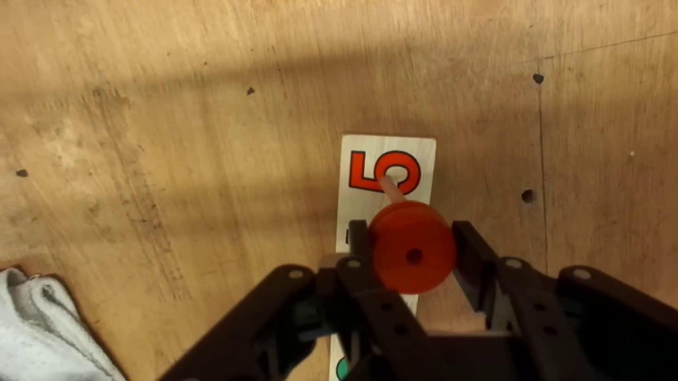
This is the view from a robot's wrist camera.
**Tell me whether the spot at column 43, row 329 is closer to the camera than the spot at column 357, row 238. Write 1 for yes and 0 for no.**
0

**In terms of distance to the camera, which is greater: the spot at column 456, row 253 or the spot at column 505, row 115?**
That would be the spot at column 505, row 115.

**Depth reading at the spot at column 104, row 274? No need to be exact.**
It's roughly 0.25 meters from the lens.

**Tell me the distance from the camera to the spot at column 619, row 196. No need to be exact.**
Somewhere near 0.24 meters.

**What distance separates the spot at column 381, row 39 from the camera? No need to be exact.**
Approximately 0.21 meters.

